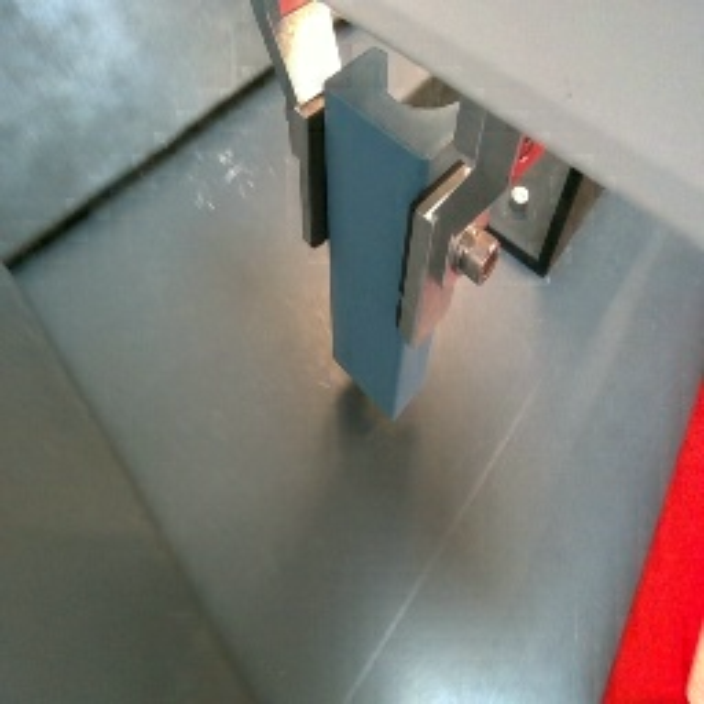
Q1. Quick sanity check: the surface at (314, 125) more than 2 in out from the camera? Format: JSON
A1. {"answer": true}

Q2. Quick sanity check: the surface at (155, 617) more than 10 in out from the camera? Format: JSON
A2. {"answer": false}

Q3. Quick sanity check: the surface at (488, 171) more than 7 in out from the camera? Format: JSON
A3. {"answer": false}

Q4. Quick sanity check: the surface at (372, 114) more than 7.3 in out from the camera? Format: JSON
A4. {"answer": false}

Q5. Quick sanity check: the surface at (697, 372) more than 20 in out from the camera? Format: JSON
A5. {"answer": false}

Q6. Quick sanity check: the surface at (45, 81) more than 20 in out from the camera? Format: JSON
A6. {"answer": false}

